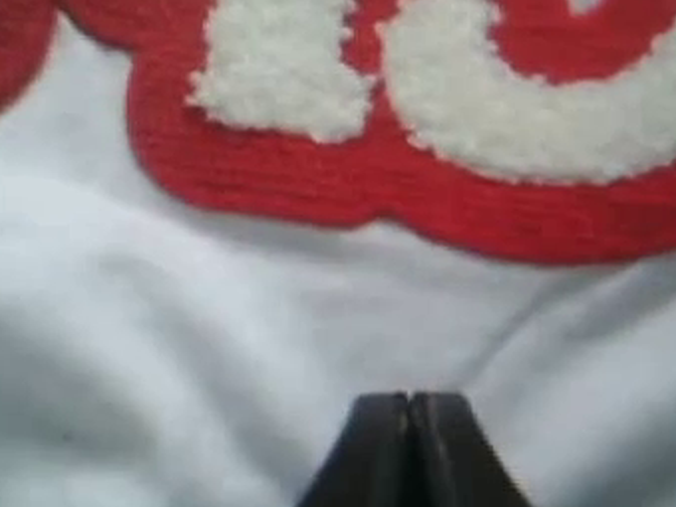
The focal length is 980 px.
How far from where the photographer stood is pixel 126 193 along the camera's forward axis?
130mm

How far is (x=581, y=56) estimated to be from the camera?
13.0cm

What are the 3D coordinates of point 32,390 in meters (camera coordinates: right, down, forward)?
(-0.037, 0.017, 0.125)

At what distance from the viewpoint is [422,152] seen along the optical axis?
0.422 feet

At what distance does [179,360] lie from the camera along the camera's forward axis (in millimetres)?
126

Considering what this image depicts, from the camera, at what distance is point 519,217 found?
12.7cm

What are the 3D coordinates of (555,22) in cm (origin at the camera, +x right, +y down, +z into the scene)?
(3.0, -3.1, 13.0)

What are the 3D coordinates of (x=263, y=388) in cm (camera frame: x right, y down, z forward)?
(-0.9, 1.7, 12.6)

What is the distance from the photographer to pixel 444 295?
0.420 feet

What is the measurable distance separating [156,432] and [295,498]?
0.062 ft

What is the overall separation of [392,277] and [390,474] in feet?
0.121

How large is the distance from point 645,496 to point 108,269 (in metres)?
0.074

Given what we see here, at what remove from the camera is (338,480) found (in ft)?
0.313

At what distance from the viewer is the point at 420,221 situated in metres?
0.128

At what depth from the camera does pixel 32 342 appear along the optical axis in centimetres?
12.4

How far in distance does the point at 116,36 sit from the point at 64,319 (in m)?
0.038
